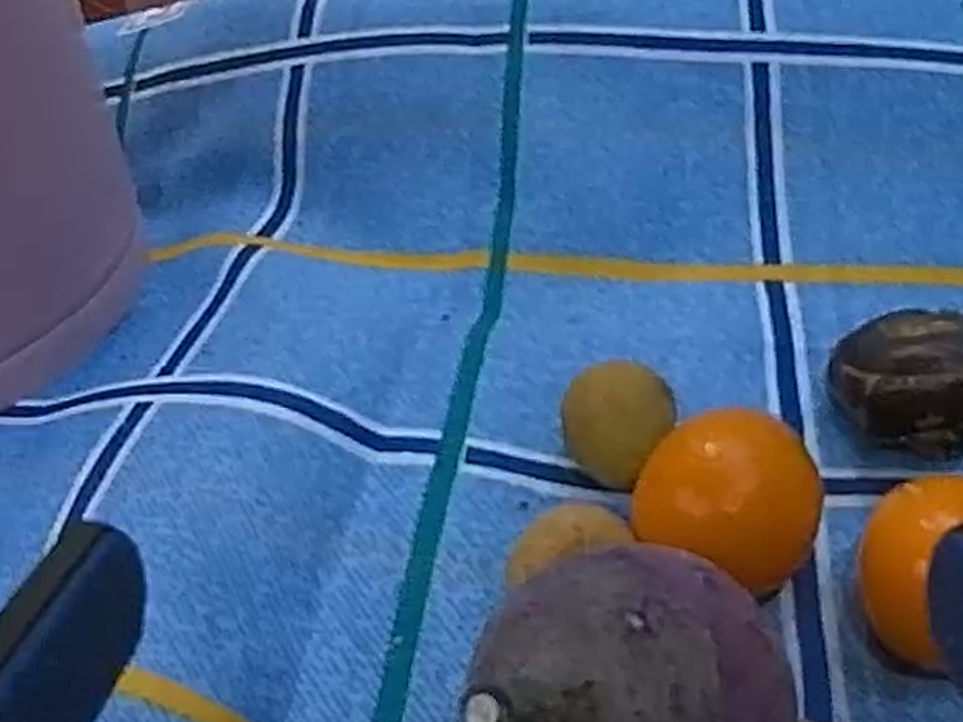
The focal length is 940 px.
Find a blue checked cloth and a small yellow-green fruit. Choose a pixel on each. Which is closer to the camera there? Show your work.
Blue checked cloth: pixel (284, 165), depth ≈ 30.6 cm
Small yellow-green fruit: pixel (617, 424), depth ≈ 19.5 cm
Comparison: 19.5 < 30.6
Answer: small yellow-green fruit
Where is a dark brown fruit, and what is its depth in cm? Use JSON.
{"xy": [917, 377], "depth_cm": 19.1}
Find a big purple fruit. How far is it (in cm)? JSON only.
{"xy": [638, 711], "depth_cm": 11.2}
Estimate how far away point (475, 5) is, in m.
0.310
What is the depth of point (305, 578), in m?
0.178
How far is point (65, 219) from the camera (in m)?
0.240
